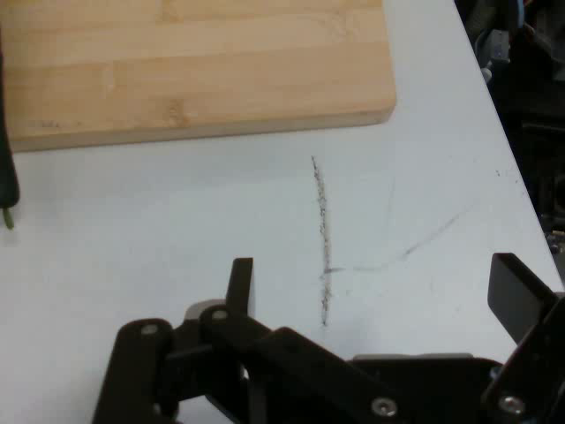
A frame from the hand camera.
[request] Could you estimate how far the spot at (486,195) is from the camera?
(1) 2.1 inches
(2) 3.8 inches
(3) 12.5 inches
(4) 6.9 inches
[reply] (3) 12.5 inches
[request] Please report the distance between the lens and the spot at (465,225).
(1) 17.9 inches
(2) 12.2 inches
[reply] (2) 12.2 inches
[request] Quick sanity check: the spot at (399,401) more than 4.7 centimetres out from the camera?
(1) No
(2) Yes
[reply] (2) Yes
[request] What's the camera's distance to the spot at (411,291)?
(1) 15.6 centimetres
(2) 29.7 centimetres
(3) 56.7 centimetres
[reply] (2) 29.7 centimetres
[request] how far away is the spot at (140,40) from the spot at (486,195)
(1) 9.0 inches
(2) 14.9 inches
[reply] (1) 9.0 inches
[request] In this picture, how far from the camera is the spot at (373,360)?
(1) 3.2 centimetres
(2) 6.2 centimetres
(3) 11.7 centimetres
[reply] (3) 11.7 centimetres
